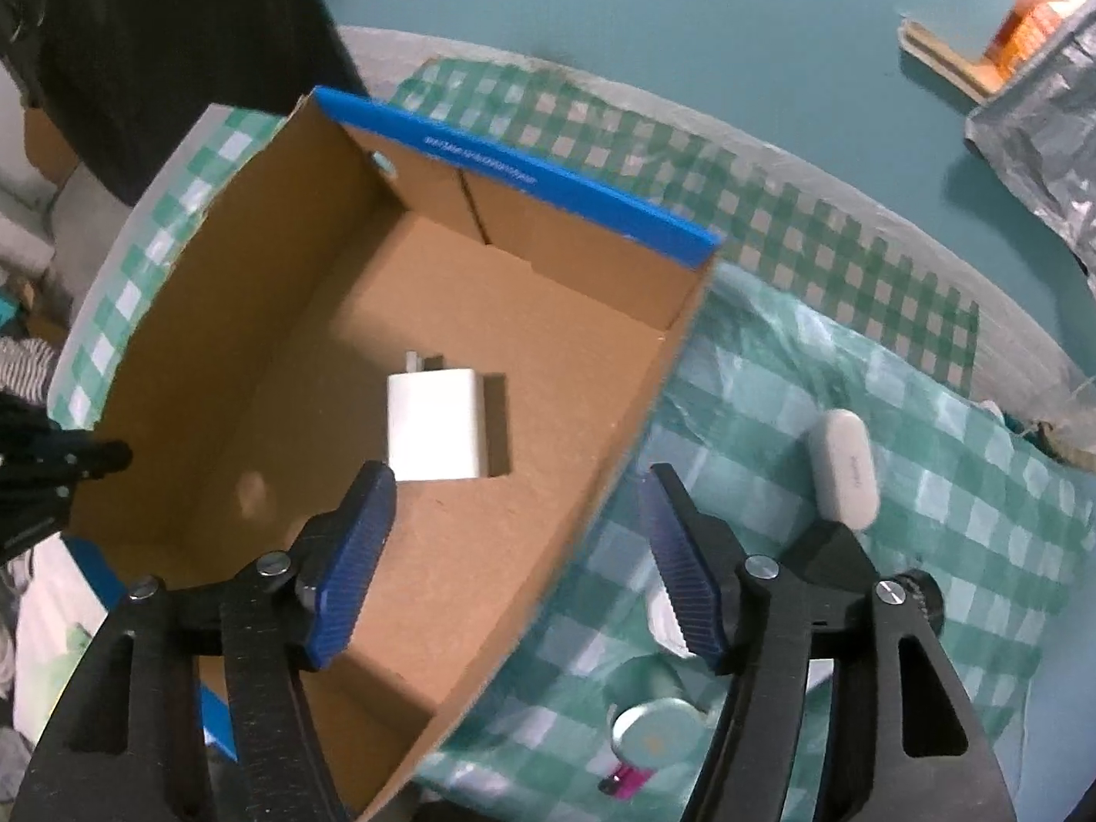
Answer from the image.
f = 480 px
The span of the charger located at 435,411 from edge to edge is 52mm.
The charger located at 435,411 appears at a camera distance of 246mm.
